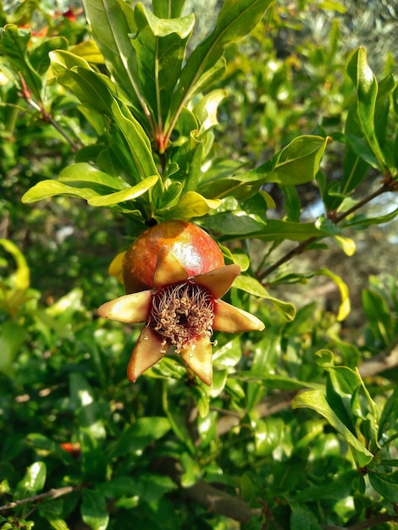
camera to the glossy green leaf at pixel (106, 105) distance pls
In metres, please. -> 0.210 m
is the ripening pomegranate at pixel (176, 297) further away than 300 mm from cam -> no
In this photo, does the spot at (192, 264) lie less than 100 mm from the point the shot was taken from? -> no
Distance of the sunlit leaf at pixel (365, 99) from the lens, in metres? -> 0.230 m
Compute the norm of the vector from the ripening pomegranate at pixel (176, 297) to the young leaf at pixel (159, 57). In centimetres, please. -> 9.1 cm
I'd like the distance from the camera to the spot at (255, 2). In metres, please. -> 0.209 m
